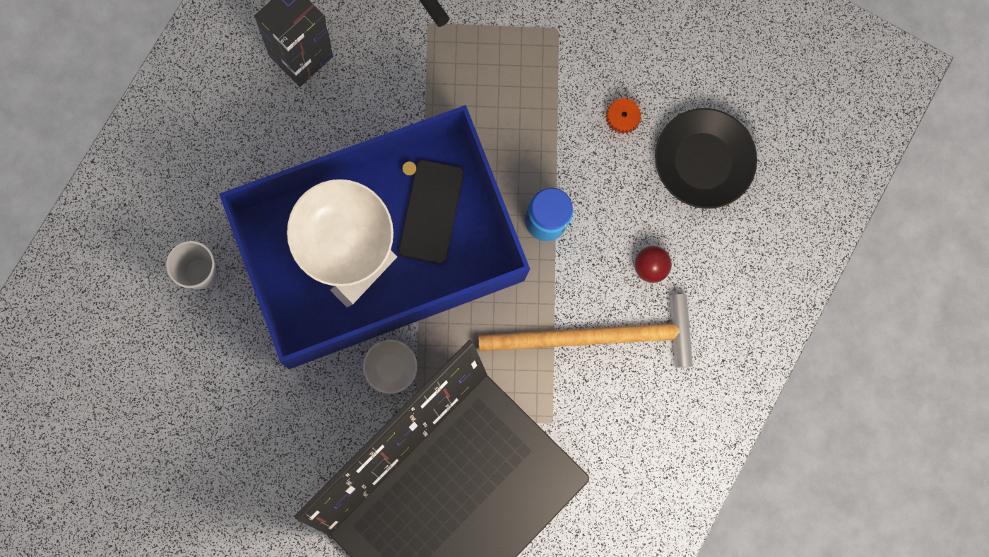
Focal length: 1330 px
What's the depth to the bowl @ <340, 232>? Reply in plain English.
1.95 m or so.
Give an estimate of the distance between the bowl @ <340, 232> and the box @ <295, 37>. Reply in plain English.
That's roughly 0.29 m.
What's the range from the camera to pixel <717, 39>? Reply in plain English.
2.12 m from the camera.
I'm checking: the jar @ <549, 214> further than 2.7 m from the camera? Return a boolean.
False
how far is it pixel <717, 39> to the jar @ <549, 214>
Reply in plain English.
Somewhere around 0.42 m.
